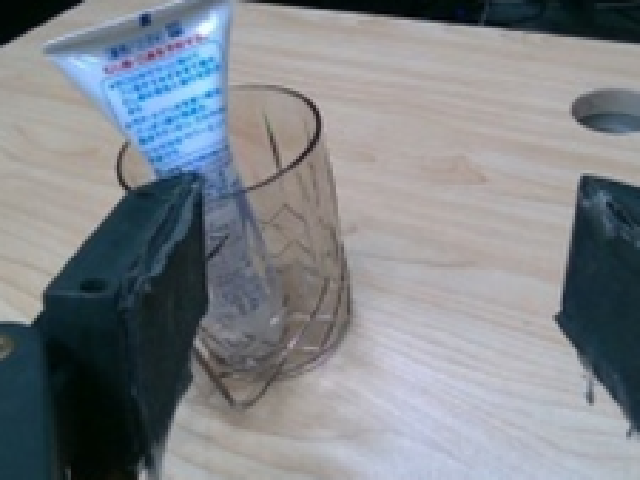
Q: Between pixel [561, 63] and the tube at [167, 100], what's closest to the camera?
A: Pretty sure it's the tube at [167, 100].
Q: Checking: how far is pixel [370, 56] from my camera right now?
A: 19.2 inches from the camera.
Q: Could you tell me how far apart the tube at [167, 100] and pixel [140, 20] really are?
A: I'd say 1.0 inches.
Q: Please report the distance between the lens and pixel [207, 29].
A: Looks like 8.4 inches.
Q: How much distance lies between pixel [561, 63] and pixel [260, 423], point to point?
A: About 12.3 inches, straight-line.
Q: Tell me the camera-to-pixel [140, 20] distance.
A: The depth is 8.1 inches.
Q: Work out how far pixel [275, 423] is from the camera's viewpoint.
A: Maybe 10.7 inches.
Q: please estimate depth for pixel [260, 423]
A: Around 10.7 inches.
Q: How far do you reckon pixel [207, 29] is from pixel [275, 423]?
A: 6.0 inches or so.
